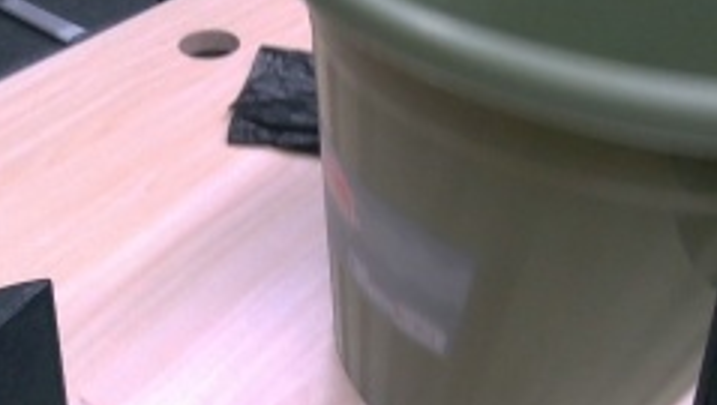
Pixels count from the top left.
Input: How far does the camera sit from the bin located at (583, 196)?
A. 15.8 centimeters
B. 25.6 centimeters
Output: A
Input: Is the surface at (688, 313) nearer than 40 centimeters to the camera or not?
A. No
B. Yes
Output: B
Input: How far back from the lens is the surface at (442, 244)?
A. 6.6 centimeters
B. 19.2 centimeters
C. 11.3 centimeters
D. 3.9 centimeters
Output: B
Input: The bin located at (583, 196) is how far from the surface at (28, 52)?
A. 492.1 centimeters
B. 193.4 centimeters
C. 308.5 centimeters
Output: B
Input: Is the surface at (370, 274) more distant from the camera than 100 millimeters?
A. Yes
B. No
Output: A
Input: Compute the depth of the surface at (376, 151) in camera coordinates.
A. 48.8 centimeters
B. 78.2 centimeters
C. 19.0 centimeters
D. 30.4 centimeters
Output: C
